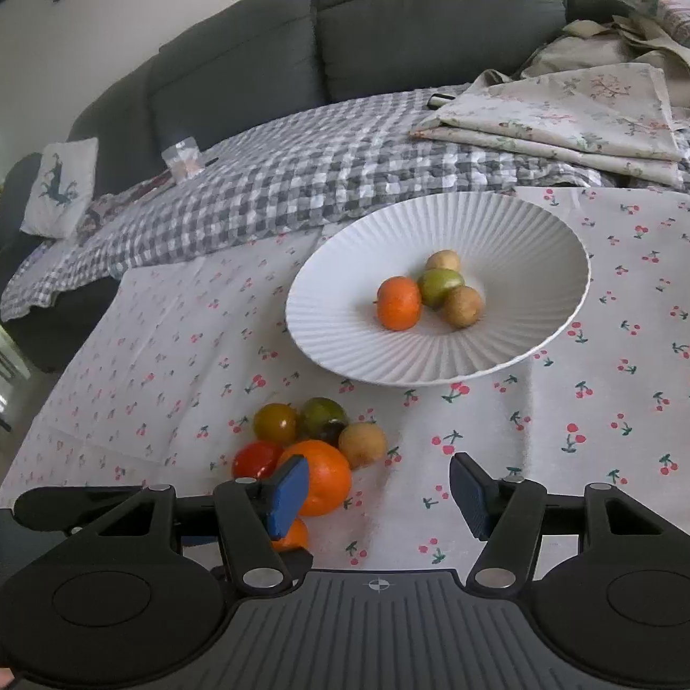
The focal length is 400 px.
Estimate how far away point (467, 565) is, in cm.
16.8
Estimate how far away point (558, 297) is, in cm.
22.2
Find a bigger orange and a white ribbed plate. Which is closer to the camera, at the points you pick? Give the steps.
Bigger orange: pixel (330, 477), depth: about 19.3 cm
White ribbed plate: pixel (525, 259), depth: about 26.8 cm
Depths: 19.3 < 26.8
Closer to the camera: bigger orange
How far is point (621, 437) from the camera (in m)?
0.18
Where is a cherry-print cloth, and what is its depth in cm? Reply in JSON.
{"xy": [670, 394], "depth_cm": 18.3}
